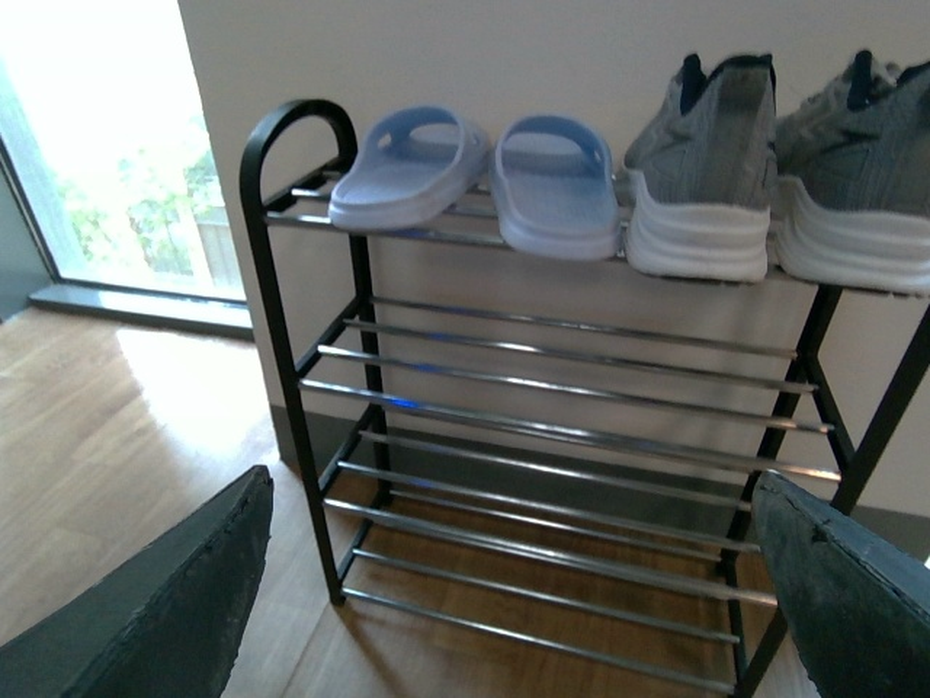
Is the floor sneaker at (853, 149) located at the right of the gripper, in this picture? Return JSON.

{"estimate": true}

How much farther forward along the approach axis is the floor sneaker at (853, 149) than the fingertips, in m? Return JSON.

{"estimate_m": 0.250}

